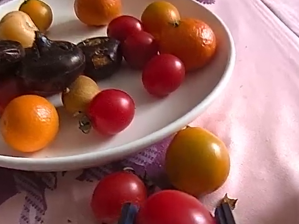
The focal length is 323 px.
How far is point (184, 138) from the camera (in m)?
0.177
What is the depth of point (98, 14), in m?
0.287
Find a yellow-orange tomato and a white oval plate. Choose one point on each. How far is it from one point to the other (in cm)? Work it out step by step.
Yellow-orange tomato: pixel (197, 161), depth ≈ 17.1 cm
White oval plate: pixel (206, 98), depth ≈ 19.4 cm
Gap across the image ≈ 3.7 cm
Depth gap = 19.4 - 17.1 = 2.3 cm
Total distance = sqrt(gap across the image^2 + depth gap^2) = sqrt(3.7^2 + 2.3^2) = 4.4 cm
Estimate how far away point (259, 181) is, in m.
0.199
